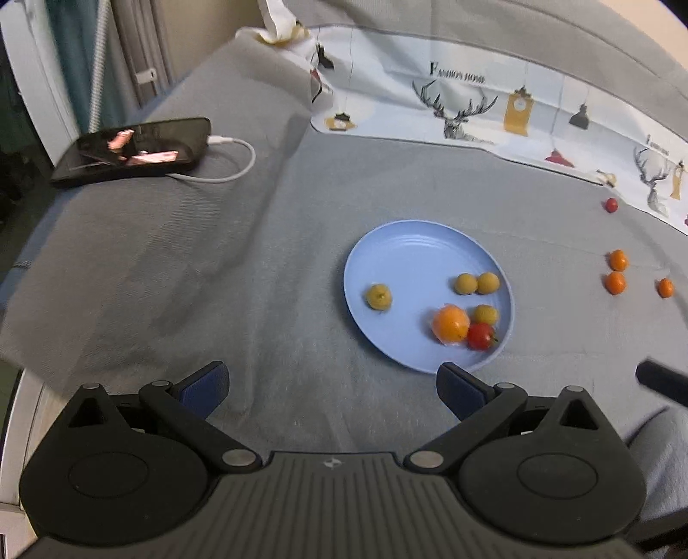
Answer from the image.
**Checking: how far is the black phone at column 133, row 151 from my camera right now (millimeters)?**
221 mm, roughly.

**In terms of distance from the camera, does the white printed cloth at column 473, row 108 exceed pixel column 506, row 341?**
Yes.

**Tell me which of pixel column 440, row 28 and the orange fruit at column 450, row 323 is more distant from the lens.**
Pixel column 440, row 28 is the more distant one.

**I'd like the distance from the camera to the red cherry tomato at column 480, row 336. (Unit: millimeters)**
Somewhere near 298 mm.

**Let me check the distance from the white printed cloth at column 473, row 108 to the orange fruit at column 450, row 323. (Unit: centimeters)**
Around 51.9 cm.

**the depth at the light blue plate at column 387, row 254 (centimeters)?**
36.8 cm or so.

